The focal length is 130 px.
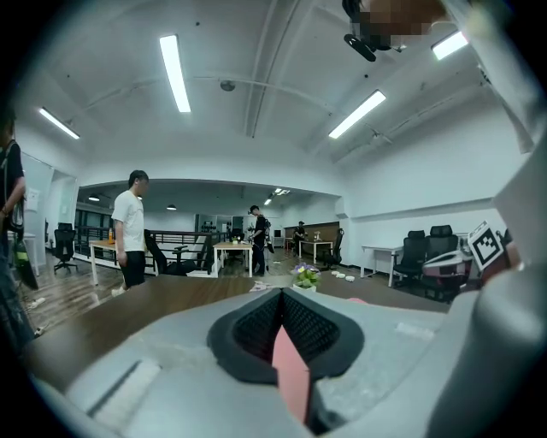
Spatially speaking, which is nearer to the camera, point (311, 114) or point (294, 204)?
point (311, 114)

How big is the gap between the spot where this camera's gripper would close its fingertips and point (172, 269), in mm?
2193

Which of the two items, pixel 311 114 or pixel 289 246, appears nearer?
pixel 311 114

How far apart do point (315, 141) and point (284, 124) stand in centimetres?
84.8

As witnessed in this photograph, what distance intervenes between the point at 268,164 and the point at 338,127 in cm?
163.6

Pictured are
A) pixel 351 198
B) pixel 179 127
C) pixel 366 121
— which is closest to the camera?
pixel 366 121

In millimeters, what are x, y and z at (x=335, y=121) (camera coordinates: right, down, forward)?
(1215, -2027, 2107)

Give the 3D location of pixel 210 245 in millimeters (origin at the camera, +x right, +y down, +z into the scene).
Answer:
(-1344, 517, 2458)

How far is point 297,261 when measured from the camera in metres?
4.28

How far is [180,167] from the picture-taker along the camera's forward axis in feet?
7.38

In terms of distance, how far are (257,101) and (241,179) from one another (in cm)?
155.3

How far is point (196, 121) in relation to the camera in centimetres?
213.7

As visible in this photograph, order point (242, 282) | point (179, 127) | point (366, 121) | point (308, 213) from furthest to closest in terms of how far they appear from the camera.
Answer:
point (308, 213) > point (179, 127) > point (366, 121) > point (242, 282)

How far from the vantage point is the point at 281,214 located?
5.41 m

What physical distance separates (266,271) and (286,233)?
8.618ft

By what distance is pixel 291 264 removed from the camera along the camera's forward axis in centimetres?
381.7

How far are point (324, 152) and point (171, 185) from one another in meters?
5.46

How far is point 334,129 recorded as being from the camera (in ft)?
5.88

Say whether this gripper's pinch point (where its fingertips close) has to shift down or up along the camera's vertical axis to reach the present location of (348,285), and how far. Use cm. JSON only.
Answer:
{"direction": "down", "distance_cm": 29.1}

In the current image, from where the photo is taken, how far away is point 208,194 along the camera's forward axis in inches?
180.63

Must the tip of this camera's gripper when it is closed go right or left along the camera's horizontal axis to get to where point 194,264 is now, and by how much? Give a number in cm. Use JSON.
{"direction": "left", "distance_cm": 136.2}

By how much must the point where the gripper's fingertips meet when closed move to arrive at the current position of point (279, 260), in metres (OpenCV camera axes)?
(0.099, 1.328, 4.250)

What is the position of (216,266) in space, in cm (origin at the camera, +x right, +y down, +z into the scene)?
(-114.1, 87.9, 227.2)

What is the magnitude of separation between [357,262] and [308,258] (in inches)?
73.01

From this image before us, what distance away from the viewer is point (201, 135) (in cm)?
236.9

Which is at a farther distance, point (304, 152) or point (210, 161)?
point (304, 152)

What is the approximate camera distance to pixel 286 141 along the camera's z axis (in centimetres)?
294.7
